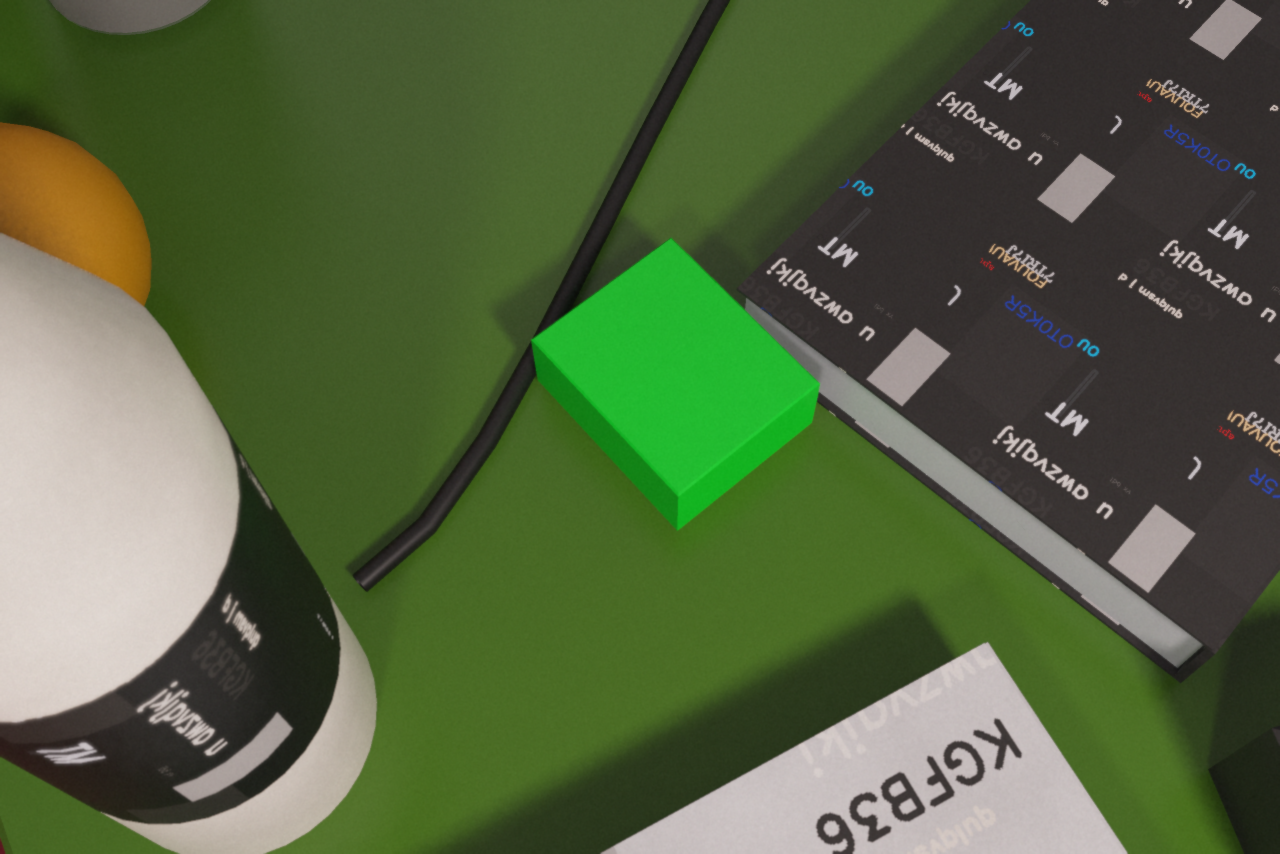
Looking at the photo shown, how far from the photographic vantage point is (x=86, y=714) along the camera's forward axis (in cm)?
20.4

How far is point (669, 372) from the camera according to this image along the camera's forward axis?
32.7 cm

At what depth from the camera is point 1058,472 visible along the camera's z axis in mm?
314

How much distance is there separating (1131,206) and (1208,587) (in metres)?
0.094

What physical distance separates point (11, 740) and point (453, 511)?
13.8 centimetres

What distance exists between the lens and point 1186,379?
1.059 ft

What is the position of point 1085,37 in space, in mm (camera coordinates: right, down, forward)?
(111, -97, 364)

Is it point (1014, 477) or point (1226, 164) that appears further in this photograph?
point (1226, 164)

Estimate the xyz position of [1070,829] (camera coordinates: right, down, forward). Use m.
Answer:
(0.082, 0.077, 0.280)

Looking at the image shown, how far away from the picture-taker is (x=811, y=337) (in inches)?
12.94

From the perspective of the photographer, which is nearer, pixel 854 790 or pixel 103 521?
pixel 103 521

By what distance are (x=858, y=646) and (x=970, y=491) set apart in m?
0.043

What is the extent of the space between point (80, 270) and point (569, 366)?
0.484 feet

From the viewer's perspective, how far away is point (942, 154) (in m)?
0.350

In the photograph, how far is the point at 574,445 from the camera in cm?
34.3

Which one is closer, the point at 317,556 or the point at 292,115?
the point at 317,556

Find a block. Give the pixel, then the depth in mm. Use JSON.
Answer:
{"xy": [675, 381], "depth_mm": 326}

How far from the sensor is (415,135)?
0.382m
